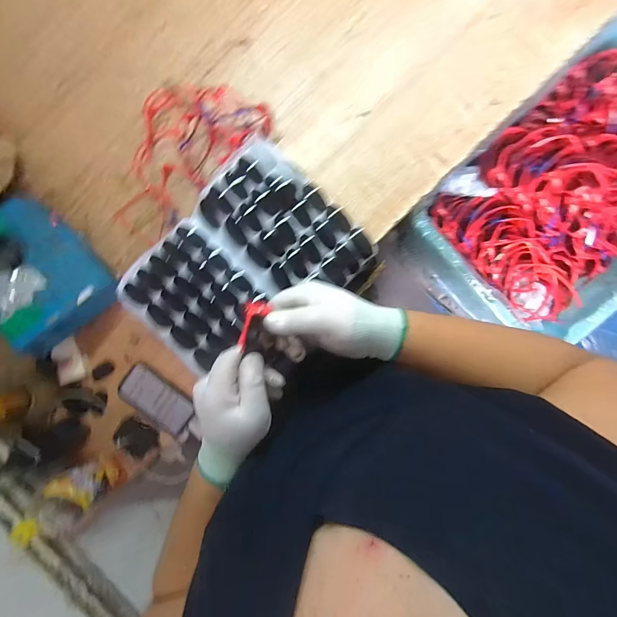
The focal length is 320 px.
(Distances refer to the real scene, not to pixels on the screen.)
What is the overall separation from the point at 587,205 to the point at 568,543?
713 mm

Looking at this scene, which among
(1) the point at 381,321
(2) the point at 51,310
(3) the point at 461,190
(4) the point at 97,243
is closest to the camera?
(1) the point at 381,321

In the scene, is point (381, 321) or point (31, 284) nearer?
point (381, 321)

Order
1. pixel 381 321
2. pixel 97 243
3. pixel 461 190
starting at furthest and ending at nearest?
pixel 461 190 > pixel 97 243 > pixel 381 321

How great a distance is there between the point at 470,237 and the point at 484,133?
0.207 meters

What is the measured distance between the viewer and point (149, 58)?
2.207 feet

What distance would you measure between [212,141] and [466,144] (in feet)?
1.690

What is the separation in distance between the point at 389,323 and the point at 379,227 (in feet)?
1.280

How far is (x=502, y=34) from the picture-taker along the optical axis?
656mm

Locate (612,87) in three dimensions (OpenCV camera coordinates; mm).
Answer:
(653, -475, 697)

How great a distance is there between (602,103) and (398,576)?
1.010 meters

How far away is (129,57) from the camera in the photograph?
66.8 cm

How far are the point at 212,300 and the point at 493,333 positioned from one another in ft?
1.452

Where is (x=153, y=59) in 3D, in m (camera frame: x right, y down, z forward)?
(-0.321, -0.517, 0.674)

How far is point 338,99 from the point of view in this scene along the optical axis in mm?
666

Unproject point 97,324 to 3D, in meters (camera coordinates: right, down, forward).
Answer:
(-0.432, 0.032, 0.664)

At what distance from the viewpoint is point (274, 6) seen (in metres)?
0.660

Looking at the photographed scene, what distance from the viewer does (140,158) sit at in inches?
26.43

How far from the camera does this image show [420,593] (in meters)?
0.179

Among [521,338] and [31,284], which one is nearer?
[521,338]

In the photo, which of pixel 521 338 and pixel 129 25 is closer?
pixel 521 338

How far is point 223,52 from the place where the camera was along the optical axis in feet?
2.188

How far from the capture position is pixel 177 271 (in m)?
0.577
